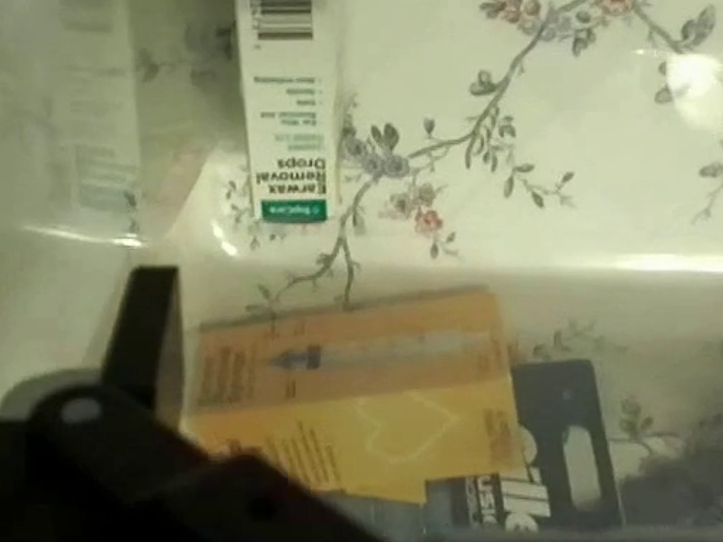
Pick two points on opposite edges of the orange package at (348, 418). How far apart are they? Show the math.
Physical size: about 6.8 cm
Edges: (333, 309), (360, 494)
Size in the image = sqrt((360 - 333)^2 + (494 - 309)^2) = 187 px
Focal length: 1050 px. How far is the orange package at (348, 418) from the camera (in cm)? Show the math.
Depth = focal length * physical size / size in the image = 1050 * 6.8 / 187 = 38.2 cm
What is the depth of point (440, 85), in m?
0.34
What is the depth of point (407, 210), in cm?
36.9
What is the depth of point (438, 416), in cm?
35.7
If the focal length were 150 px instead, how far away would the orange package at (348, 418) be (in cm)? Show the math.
Depth = focal length * physical size / size in the image = 150 * 6.8 / 187 = 5.5 cm
